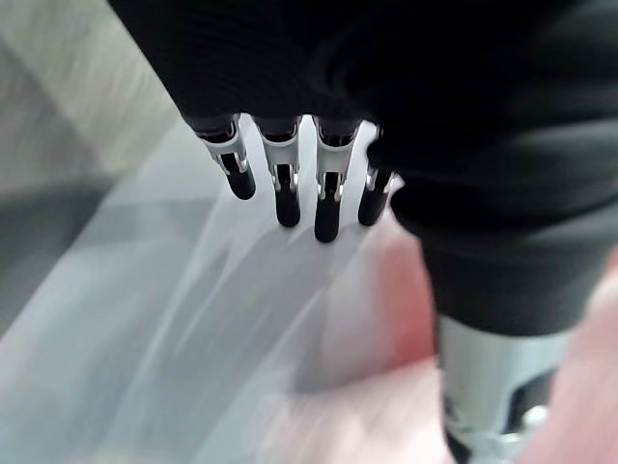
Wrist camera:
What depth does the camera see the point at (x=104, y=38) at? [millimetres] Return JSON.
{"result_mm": 145}

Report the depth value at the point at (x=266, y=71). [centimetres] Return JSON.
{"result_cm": 7.0}

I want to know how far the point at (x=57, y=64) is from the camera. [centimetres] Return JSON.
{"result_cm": 13.6}

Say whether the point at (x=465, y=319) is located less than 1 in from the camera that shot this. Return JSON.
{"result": false}

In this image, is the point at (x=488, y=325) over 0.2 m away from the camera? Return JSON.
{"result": false}

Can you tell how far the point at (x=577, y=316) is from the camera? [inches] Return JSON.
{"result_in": 2.7}

